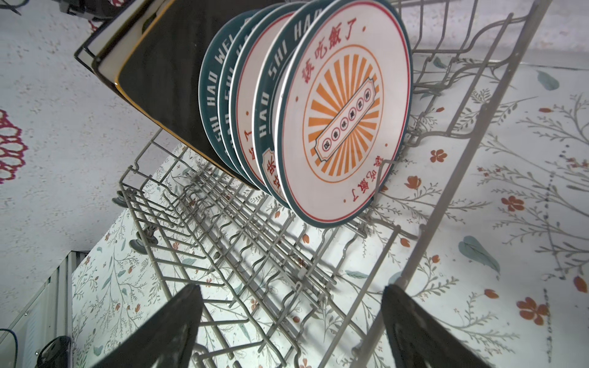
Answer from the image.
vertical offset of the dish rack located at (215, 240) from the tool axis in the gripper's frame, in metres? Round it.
The up/down move of the end effector in its own frame that lines it up with the dish rack located at (215, 240) is 0.14 metres down.
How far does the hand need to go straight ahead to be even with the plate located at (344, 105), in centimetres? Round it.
12 centimetres in the pointing direction.
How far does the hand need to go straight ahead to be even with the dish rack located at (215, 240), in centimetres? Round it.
18 centimetres in the pointing direction.
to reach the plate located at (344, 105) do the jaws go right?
yes
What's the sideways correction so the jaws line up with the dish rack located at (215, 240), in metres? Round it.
Roughly 0.12 metres to the left for the dish rack located at (215, 240).
